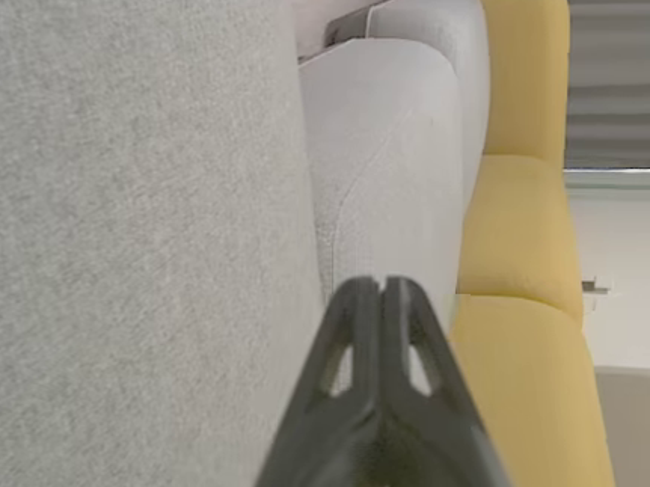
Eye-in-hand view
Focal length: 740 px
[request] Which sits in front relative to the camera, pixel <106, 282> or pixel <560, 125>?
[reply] Pretty sure it's pixel <106, 282>.
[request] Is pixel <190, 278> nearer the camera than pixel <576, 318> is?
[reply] Yes.
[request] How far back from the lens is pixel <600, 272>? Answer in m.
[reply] Maybe 2.51 meters.
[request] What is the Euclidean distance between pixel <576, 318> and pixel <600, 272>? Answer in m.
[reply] About 0.85 meters, straight-line.
